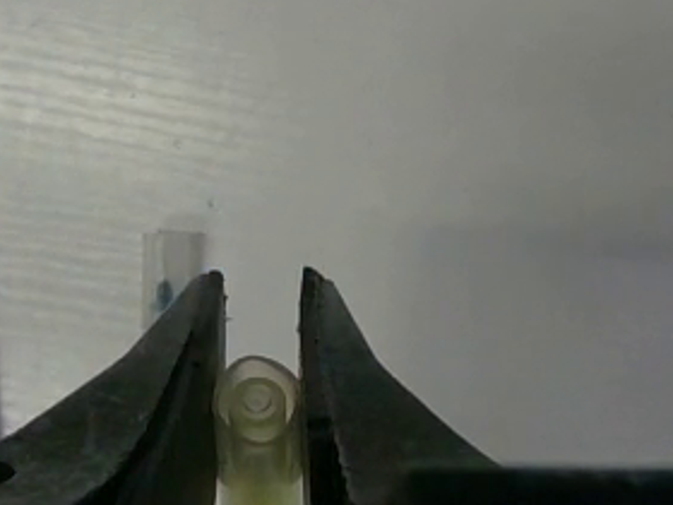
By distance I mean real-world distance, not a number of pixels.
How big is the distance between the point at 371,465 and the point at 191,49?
0.591 ft

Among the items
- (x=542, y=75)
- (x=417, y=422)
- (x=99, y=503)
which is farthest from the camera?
(x=542, y=75)

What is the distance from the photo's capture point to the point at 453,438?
0.086m

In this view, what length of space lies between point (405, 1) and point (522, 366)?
0.319ft

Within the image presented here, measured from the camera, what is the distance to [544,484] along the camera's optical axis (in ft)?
0.114

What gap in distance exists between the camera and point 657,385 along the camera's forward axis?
245 mm

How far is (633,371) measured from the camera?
0.803 ft

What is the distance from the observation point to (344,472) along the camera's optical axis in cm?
7.7

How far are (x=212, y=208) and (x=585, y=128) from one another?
9.6 cm

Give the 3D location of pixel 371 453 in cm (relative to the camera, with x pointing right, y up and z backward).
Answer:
(0.3, -1.7, -8.2)

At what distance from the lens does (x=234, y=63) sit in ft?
0.785

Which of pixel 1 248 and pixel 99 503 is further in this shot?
pixel 1 248

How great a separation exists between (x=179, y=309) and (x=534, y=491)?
95 mm

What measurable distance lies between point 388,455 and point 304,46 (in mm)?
171

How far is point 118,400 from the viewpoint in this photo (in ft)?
0.308

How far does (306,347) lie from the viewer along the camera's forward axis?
0.369 ft

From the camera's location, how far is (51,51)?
0.795 ft

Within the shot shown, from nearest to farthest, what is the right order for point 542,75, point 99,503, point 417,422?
point 99,503 → point 417,422 → point 542,75

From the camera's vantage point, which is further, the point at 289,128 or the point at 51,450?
the point at 289,128

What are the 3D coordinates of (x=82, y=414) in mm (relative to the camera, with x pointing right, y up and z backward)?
(-24, -15, -91)

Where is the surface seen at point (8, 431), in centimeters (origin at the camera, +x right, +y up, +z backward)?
(-9.0, -4.9, -25.9)

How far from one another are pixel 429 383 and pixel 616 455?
0.051 meters

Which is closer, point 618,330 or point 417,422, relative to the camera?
point 417,422
